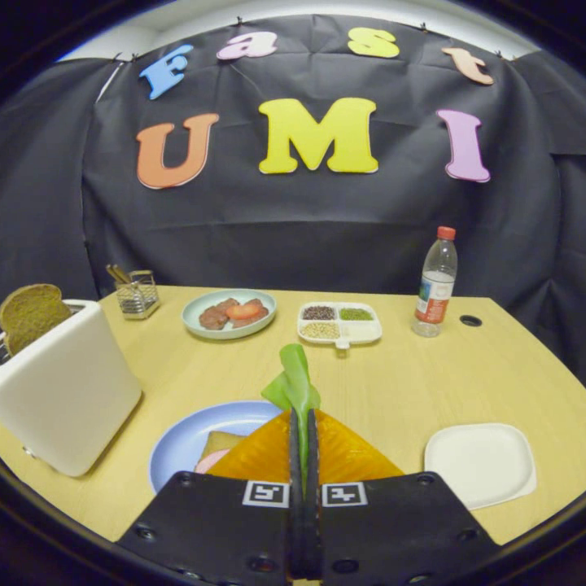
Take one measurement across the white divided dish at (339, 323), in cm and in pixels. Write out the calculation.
True size ≈ 16.6 cm
Edges: (296, 325), (381, 325)
Size in pixels = 381 - 296 = 85 px
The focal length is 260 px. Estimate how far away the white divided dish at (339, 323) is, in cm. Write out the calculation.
Depth = focal length · true size / size in pixels = 260 · 16.6 / 85 = 50.8 cm
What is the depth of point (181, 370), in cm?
37.5
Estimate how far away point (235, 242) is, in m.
0.778
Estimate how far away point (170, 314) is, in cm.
57.1
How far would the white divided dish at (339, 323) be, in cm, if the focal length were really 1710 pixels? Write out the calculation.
Depth = focal length · true size / size in pixels = 1710 · 16.6 / 85 = 334.0 cm
